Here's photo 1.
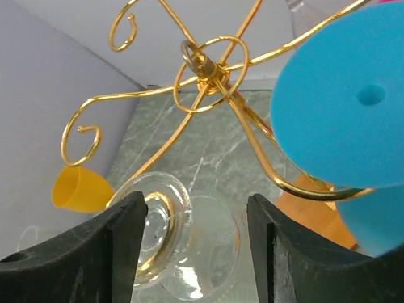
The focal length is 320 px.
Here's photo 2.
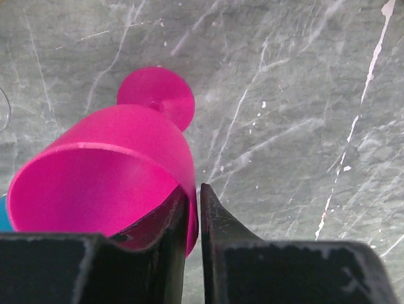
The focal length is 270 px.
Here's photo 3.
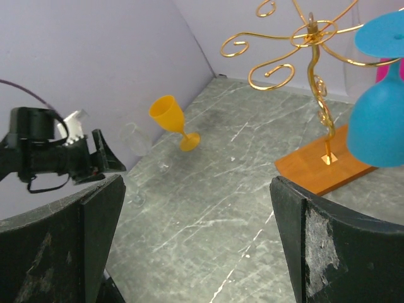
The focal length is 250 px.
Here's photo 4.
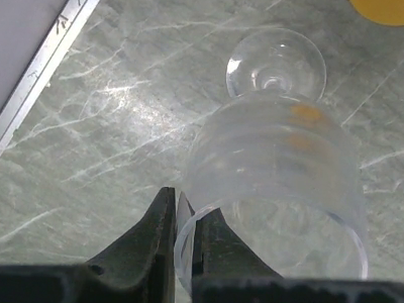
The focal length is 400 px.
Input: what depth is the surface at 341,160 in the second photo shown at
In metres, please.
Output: It's 0.302 meters away.
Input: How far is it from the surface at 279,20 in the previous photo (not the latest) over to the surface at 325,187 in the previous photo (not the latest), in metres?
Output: About 0.412 meters, straight-line.
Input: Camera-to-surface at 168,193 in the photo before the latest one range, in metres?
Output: 0.711 meters from the camera.
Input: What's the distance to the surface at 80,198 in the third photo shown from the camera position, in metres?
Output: Close to 0.100 meters.
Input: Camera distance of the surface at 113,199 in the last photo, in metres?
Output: Roughly 0.345 meters from the viewpoint.
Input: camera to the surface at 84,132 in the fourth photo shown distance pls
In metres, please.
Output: Maybe 0.321 meters.
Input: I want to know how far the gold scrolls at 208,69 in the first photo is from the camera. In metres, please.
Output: I'd estimate 0.195 meters.
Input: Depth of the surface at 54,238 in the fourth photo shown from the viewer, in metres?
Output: 0.373 meters from the camera.
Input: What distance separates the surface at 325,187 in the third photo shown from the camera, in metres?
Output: 0.500 meters, roughly.
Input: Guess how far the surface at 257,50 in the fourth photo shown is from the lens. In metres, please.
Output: Close to 0.277 meters.
